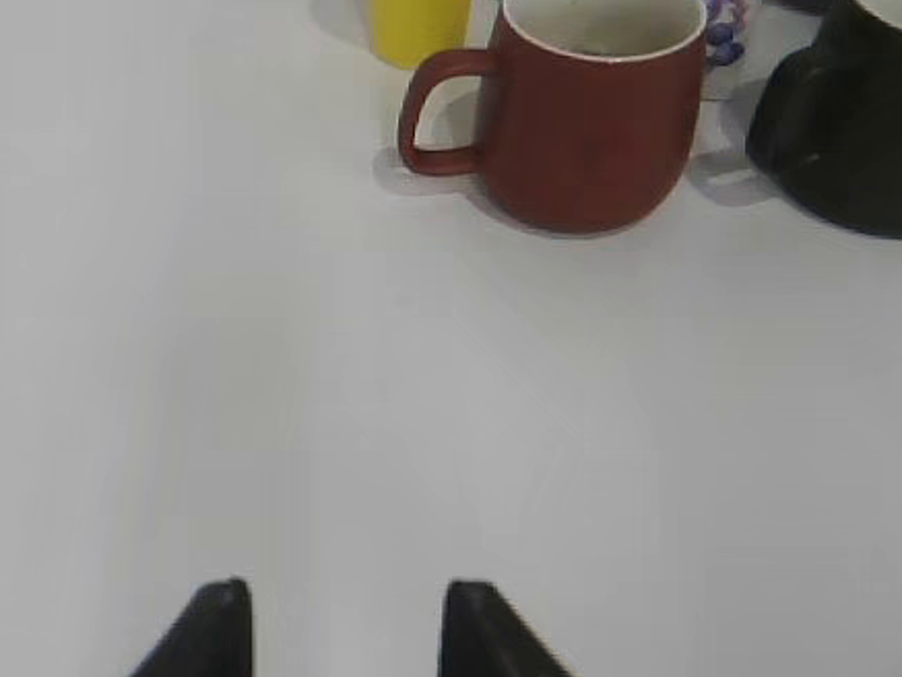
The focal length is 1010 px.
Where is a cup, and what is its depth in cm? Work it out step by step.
Pixel: (593, 65)
Opposite edges: (449, 51), (694, 125)
Size in the image = sqrt((694 - 449)^2 + (125 - 51)^2) = 256 px
True size ≈ 10.0 cm
Depth = focal length * true size / size in the image = 1010 * 10.0 / 256 = 39.5 cm
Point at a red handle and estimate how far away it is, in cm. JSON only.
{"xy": [451, 65], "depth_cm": 39.7}
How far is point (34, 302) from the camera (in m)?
0.405
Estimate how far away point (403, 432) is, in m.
0.355
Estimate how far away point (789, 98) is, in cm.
39.1
